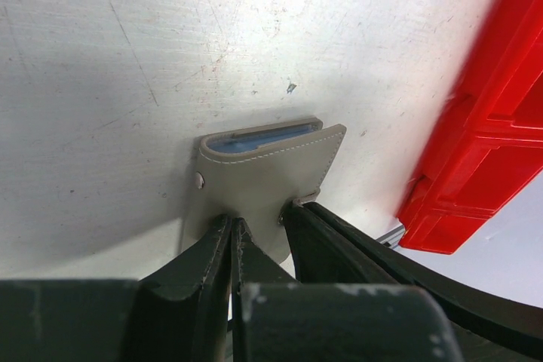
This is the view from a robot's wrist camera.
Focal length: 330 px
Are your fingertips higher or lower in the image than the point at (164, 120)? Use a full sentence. In the image, the fingertips appear lower than the point at (164, 120).
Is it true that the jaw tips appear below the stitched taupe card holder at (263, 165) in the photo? Yes.
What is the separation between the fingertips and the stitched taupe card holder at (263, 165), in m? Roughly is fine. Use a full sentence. Measured from the fingertips, the stitched taupe card holder is 0.03 m away.
